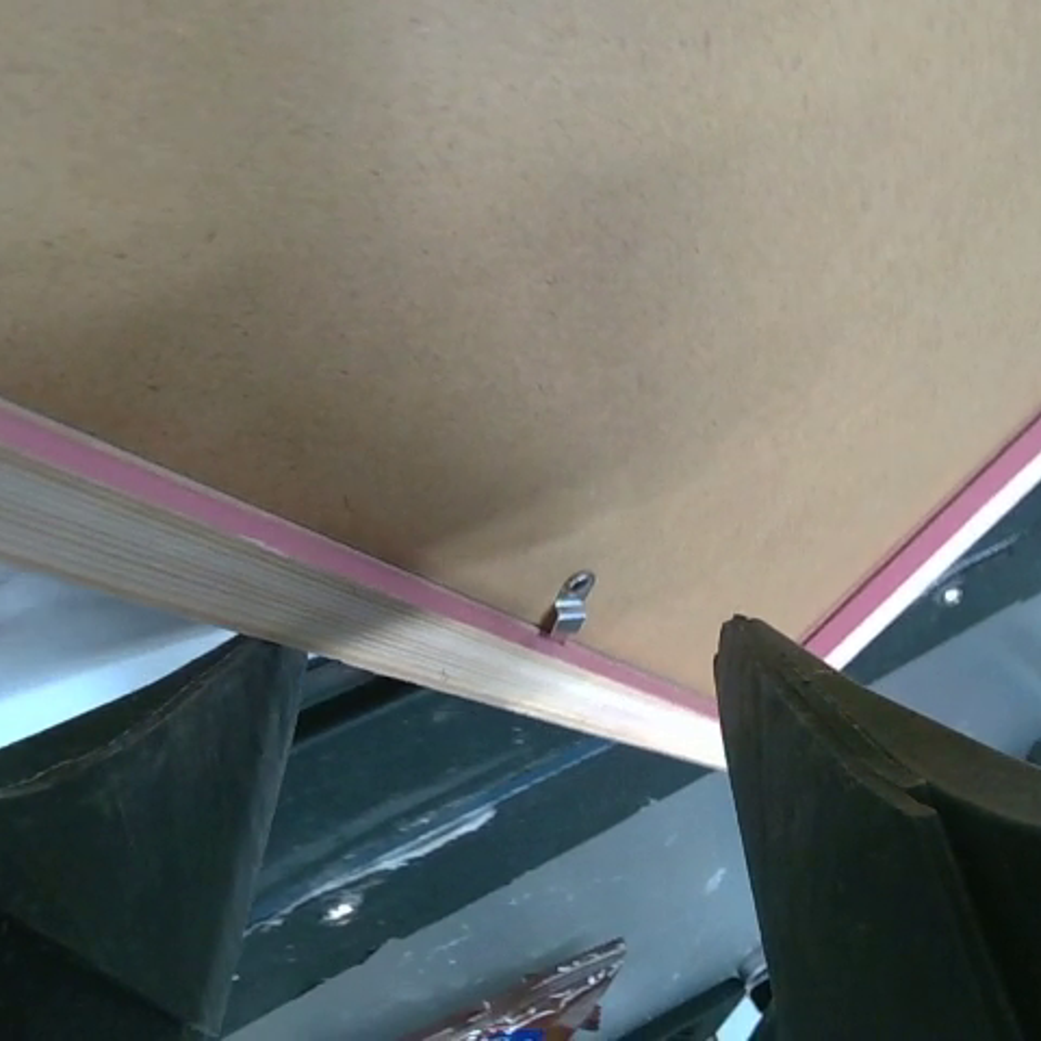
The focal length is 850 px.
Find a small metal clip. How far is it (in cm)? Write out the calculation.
Location: (562, 619)
Edge pixels: (555, 638), (589, 570)
Span in the image = √((589 − 555)² + (638 − 570)²) = 76 px
Physical span ≈ 1.8 cm
Distance = focal length × physical span ÷ span in the image = 850 × 1.8 ÷ 76 = 20.1 cm
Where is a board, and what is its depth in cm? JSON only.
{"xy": [669, 293], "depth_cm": 14.7}
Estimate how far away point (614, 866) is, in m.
0.336
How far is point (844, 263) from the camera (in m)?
0.166
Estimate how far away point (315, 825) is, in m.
0.211
